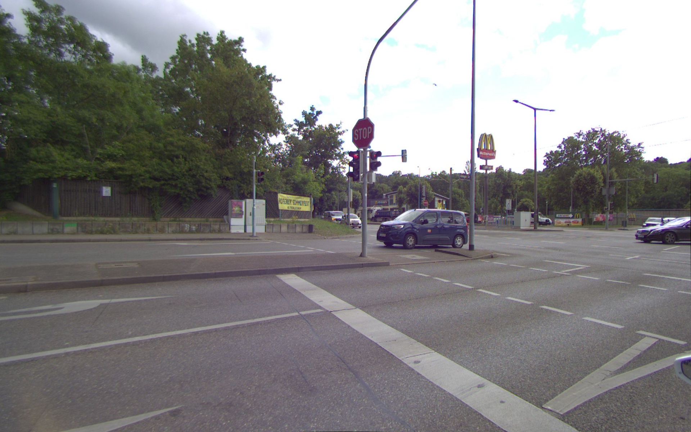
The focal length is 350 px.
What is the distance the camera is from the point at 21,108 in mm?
15410

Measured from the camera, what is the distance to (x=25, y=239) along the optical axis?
42.0ft

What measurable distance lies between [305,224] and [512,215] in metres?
24.6

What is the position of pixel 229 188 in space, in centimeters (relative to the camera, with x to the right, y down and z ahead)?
(-678, -166, 2027)

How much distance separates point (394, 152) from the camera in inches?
1155

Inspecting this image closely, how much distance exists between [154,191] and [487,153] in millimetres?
56004

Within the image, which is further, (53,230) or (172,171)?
(172,171)

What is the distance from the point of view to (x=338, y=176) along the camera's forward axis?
135ft

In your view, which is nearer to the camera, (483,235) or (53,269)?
(53,269)

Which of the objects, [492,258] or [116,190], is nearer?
[492,258]

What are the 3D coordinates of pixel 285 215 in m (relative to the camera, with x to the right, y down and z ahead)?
(-4.39, -0.25, 24.90)

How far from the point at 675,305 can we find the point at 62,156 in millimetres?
21573

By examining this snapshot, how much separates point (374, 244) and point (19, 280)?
38.3ft

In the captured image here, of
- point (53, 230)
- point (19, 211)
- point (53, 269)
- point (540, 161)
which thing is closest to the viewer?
point (53, 269)

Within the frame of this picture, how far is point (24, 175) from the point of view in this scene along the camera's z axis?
15251mm

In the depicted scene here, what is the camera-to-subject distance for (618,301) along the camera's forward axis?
6479 millimetres

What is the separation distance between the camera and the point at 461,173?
547 inches

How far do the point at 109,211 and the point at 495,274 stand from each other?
1725cm

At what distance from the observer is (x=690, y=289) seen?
758 centimetres

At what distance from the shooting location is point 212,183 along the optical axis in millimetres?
18616

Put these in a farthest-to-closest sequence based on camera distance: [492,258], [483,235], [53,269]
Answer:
[483,235]
[492,258]
[53,269]

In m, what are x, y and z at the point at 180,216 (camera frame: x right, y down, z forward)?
(-8.87, -0.09, 18.70)

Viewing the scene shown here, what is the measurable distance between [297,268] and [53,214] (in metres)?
14.0
